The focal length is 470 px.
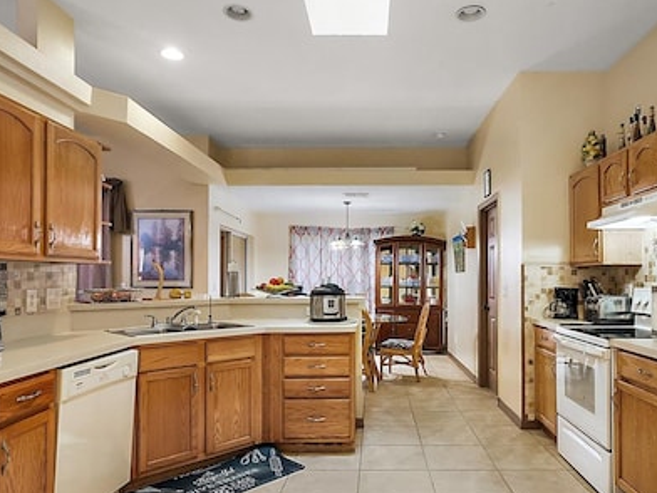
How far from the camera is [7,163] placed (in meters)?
2.36

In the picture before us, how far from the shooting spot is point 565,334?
288 centimetres

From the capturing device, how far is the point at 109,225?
5.07m

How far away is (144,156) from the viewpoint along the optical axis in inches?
166

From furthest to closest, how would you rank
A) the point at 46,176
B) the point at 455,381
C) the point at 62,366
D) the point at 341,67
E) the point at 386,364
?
the point at 386,364, the point at 455,381, the point at 341,67, the point at 46,176, the point at 62,366

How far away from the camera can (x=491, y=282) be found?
4.75 metres

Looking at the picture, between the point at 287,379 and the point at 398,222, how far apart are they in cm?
532

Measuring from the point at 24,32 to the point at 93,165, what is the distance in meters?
0.75

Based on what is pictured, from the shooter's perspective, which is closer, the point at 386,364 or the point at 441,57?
the point at 441,57

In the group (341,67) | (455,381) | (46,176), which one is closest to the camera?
(46,176)

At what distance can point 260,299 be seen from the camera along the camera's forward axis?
3791 millimetres

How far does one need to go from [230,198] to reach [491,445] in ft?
14.1

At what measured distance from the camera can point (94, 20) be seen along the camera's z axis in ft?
10.2

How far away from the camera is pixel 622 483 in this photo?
2.24m

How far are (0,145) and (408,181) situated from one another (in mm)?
3874

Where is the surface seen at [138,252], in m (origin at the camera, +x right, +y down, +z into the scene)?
(-2.03, 0.08, 5.29)

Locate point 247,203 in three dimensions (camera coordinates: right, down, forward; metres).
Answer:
(-1.14, -0.60, 6.97)

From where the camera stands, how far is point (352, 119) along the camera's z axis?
4.84m

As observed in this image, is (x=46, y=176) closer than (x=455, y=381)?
Yes

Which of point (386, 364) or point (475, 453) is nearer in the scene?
point (475, 453)

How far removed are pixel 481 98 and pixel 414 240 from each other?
3.60m

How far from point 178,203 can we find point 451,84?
122 inches

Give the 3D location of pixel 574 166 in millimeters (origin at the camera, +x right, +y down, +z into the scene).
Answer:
(1951, -625, 3580)
